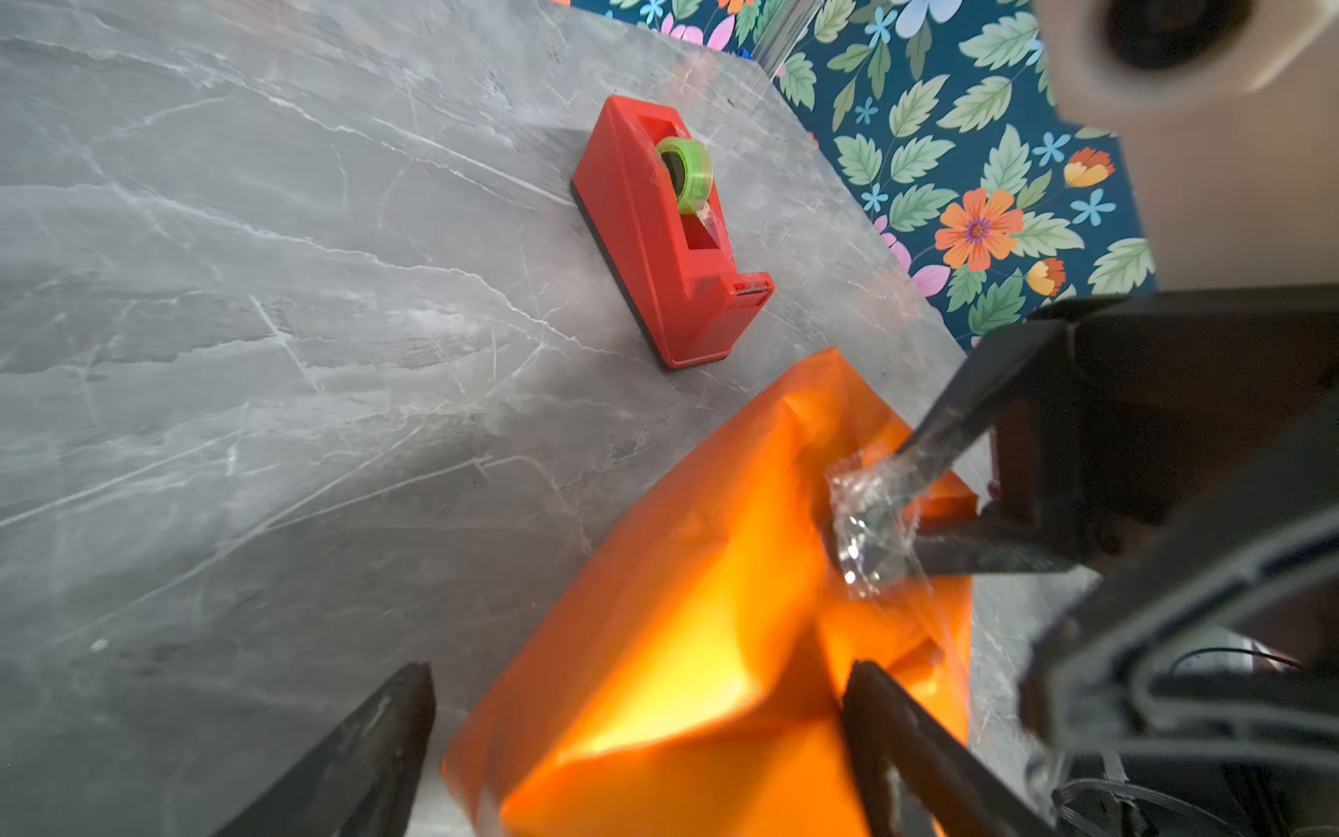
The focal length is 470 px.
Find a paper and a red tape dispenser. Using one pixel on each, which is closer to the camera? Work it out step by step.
Paper: pixel (687, 617), depth ~ 8.7 cm
Red tape dispenser: pixel (673, 234), depth ~ 27.4 cm
Depths: 8.7 < 27.4
Closer to the camera: paper
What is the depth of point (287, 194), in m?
0.230
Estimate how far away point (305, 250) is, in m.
0.222
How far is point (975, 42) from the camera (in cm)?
52.5
